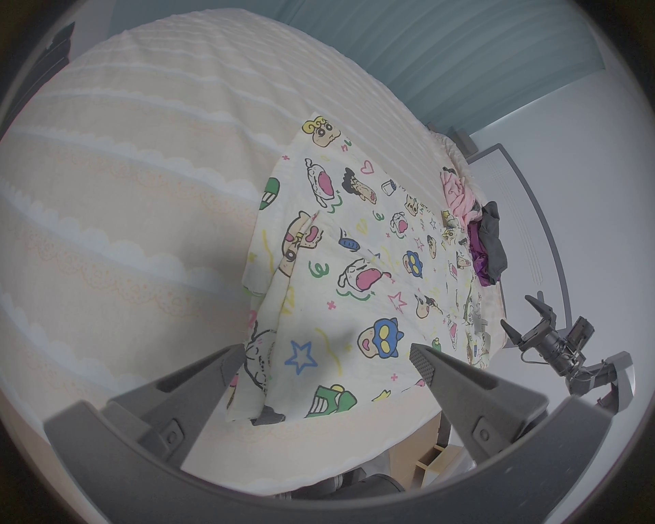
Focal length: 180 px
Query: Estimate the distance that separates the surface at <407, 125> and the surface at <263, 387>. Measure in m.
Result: 0.897
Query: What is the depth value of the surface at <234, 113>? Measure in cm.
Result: 14.3
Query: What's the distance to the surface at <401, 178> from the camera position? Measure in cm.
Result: 32.0
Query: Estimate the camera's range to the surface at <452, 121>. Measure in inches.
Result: 44.2
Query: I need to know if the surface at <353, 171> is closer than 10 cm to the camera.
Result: No.
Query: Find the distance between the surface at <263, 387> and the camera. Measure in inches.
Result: 3.4
